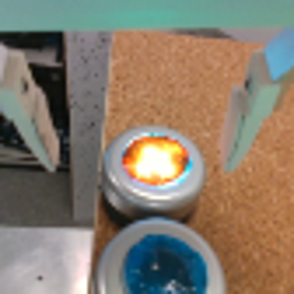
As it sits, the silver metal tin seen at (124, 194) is 1.6 inches tall.
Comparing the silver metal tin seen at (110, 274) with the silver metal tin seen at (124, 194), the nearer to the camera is the silver metal tin seen at (110, 274).
